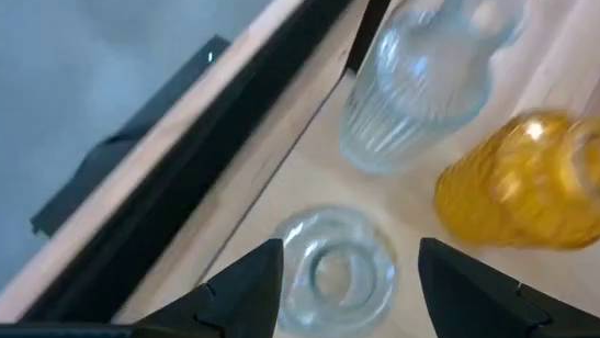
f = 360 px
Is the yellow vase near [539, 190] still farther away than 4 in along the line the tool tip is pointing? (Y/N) N
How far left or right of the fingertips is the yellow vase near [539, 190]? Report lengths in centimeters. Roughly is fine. right: 9 cm
